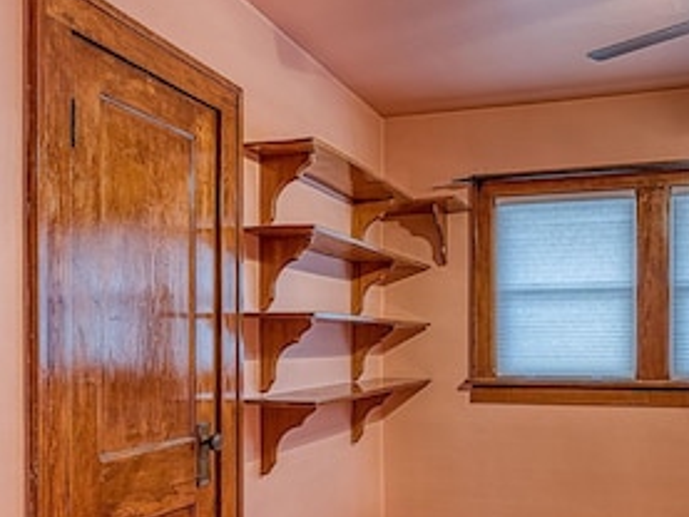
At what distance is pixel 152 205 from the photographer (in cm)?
248

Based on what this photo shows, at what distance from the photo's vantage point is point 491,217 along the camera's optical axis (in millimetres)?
4198

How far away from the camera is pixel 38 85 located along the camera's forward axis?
2.06m

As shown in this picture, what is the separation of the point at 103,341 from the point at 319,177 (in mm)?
1574

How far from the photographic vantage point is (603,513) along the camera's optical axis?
378cm

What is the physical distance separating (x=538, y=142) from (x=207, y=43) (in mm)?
2012

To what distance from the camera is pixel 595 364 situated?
3903 millimetres

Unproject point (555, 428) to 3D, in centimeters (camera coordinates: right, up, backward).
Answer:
(115, -92, -394)

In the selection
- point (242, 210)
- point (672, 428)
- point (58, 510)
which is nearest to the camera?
point (58, 510)

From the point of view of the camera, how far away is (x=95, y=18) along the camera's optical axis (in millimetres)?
2278

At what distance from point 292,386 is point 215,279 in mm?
723

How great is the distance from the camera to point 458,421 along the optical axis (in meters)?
4.15

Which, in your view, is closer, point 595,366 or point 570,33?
point 570,33

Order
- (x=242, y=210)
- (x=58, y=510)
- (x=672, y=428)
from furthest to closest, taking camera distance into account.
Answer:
(x=672, y=428), (x=242, y=210), (x=58, y=510)

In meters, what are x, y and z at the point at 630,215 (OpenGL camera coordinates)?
(1.52, 0.22, -3.92)

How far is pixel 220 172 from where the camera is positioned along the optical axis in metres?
2.82

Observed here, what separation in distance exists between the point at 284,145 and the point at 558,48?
134 centimetres

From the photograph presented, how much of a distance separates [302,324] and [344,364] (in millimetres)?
916

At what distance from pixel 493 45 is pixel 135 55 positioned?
1.63 metres

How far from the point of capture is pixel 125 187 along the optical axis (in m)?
2.37

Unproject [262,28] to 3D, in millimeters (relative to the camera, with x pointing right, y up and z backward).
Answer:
(-302, 887, -3177)

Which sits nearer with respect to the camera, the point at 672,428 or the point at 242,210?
the point at 242,210
